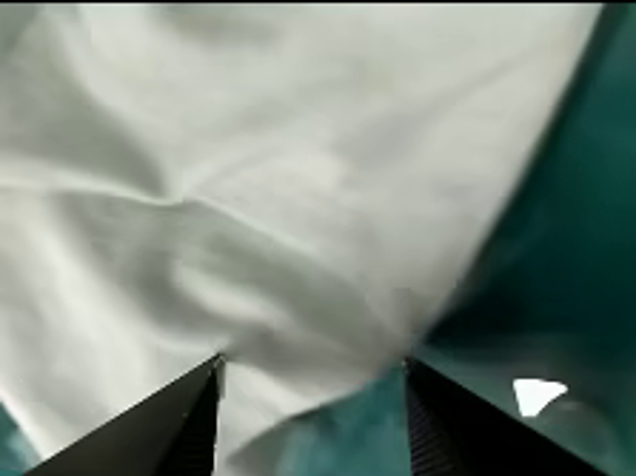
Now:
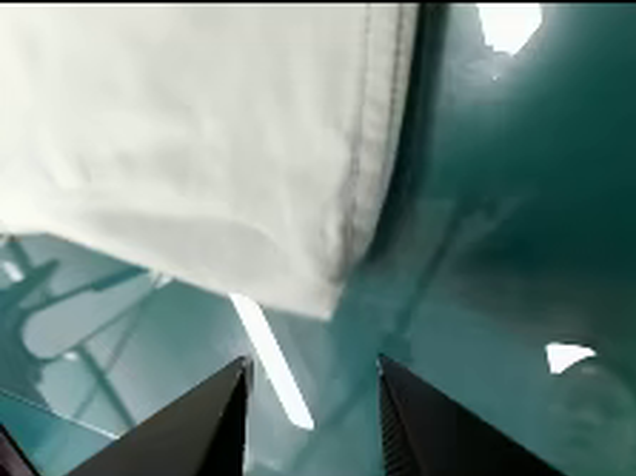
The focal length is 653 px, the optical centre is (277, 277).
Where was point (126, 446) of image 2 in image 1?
on the gripper
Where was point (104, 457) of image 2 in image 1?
on the gripper
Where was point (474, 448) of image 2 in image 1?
on the gripper
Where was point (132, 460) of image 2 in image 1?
on the gripper
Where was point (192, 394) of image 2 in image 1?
on the gripper
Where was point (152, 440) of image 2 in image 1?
on the gripper
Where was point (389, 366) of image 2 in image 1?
on the gripper
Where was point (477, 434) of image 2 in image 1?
on the gripper
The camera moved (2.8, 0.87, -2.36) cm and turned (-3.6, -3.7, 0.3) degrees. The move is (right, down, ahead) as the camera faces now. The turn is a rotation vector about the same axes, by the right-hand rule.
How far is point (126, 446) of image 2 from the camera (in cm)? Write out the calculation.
Same point in image 1: it moves with the camera, so can't triangulate
Depth by eye ≈ 11.7 cm
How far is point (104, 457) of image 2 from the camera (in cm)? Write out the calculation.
Same point in image 1: it moves with the camera, so can't triangulate
Depth by eye ≈ 11.3 cm
